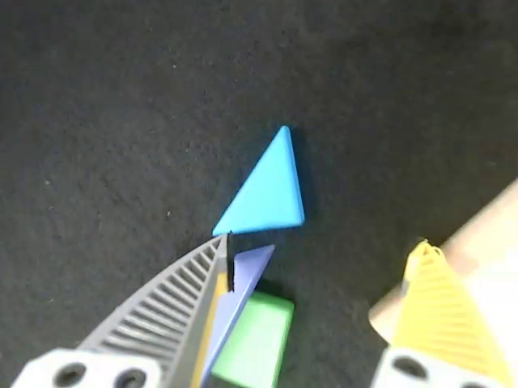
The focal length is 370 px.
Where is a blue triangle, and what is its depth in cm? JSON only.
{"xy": [267, 202], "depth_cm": 12.2}
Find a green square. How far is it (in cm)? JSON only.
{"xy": [248, 361], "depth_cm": 13.1}
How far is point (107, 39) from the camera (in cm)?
14.0
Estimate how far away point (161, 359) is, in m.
0.079
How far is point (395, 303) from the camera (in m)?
0.118
